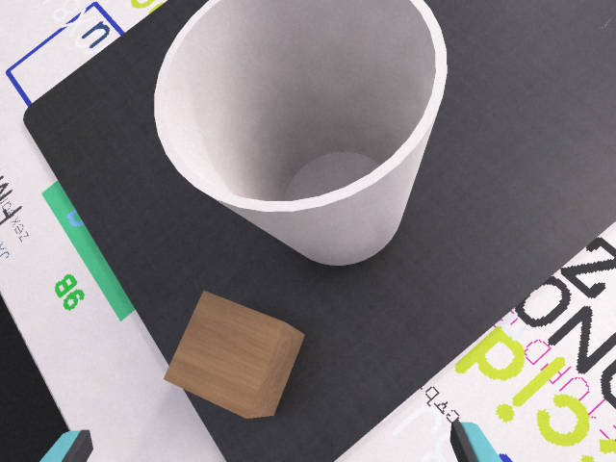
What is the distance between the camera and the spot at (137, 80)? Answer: 0.29 m
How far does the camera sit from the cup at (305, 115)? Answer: 0.22 m
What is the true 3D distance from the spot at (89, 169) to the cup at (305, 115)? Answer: 0.14 m
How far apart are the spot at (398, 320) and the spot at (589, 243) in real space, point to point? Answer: 0.09 m
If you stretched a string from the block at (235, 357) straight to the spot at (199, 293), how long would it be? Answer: 0.06 m
